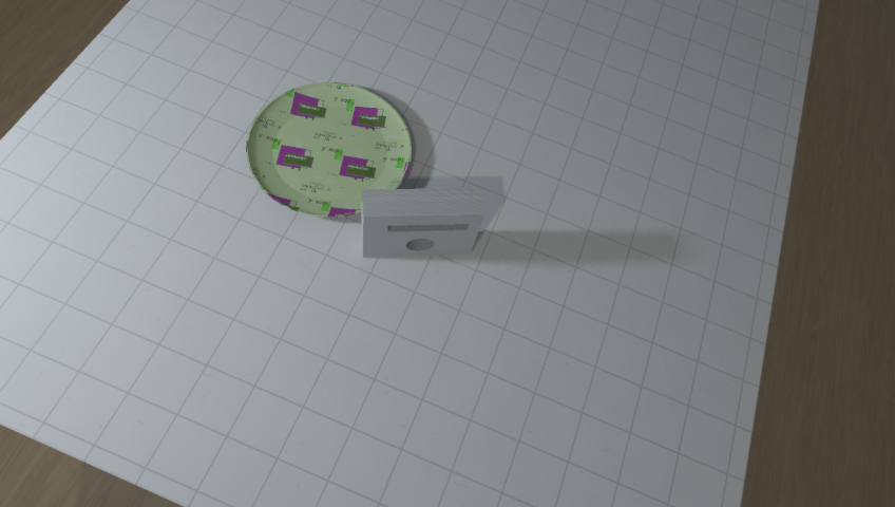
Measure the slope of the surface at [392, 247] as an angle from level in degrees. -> Around 90 deg.
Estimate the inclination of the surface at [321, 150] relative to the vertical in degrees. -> Around 90 deg.
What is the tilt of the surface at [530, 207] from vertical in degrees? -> Around 90 deg.
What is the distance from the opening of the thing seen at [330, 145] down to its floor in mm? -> Around 11mm.
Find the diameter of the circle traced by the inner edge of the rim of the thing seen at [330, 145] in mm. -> Around 186mm.
